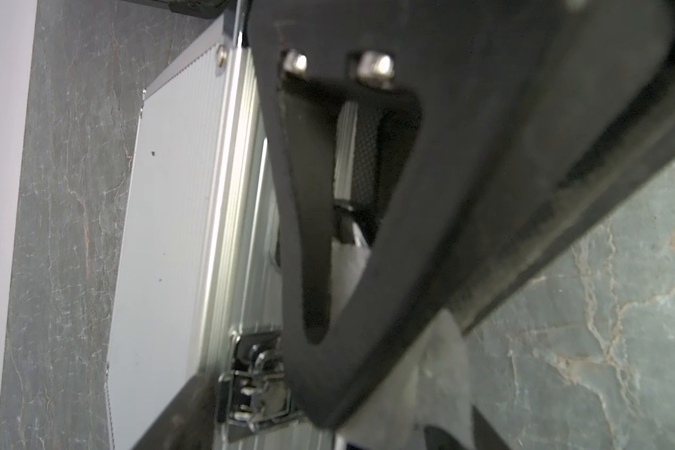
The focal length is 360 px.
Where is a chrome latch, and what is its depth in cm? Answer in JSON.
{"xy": [255, 396], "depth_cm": 8.9}
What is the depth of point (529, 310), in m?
0.182
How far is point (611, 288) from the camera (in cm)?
16.6
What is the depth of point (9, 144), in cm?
50.5
